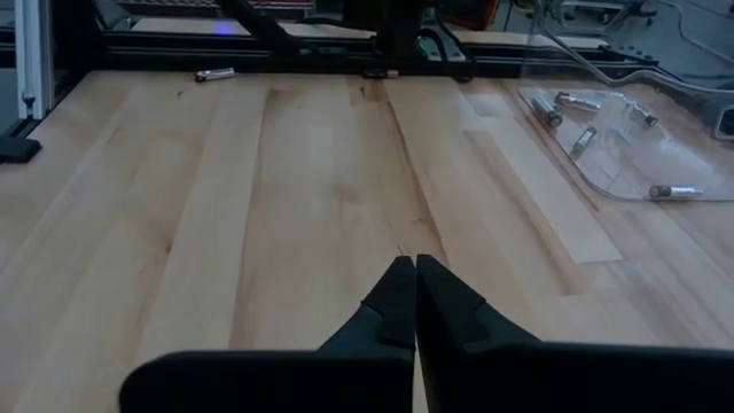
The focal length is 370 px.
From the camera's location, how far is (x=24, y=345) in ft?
0.628

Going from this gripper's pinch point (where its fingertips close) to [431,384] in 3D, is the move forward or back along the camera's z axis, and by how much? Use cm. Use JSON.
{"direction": "back", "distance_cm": 2.9}

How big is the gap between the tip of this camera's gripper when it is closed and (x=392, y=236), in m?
0.159

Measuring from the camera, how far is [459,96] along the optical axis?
0.443m

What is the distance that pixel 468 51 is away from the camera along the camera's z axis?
494 millimetres

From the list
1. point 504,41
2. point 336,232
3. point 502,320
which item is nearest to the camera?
point 502,320

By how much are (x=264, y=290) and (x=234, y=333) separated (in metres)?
0.031

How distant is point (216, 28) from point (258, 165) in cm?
29.3

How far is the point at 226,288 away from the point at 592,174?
327 mm

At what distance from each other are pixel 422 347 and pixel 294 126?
12.32 inches

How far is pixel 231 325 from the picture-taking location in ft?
0.687

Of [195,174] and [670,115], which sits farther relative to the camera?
[670,115]

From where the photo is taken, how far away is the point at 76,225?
25.3 centimetres

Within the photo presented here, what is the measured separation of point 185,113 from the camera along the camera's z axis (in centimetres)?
36.9

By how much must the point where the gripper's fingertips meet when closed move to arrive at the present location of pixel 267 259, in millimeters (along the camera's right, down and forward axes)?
(-78, 16, 136)

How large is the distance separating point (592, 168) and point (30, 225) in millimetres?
456

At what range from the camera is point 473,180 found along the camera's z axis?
0.326 meters

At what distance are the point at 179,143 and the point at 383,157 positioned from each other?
18.3 cm

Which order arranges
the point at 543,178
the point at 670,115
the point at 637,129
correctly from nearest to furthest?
the point at 543,178, the point at 637,129, the point at 670,115

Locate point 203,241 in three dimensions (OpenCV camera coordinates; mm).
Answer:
(-113, 23, 252)

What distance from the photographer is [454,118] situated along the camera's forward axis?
402 mm

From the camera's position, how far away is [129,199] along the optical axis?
275 mm

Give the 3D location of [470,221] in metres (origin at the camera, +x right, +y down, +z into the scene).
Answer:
(0.077, 0.011, 0.287)

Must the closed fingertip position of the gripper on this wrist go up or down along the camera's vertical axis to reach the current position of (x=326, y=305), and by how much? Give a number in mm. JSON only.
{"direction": "down", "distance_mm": 40}

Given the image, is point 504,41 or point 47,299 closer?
point 47,299

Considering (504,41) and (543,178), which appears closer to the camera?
(543,178)

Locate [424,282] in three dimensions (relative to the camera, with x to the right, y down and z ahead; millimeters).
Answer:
(12, 17, 85)
